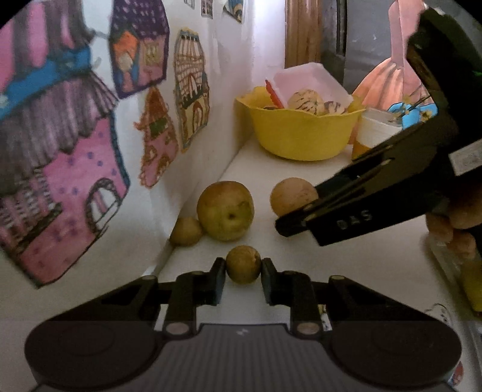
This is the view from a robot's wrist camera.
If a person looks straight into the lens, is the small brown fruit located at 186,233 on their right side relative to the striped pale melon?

Yes

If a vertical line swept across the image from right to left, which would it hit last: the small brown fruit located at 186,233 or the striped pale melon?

The small brown fruit

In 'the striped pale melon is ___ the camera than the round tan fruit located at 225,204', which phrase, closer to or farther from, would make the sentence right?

Farther from

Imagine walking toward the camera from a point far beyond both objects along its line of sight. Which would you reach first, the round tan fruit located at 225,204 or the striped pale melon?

The striped pale melon

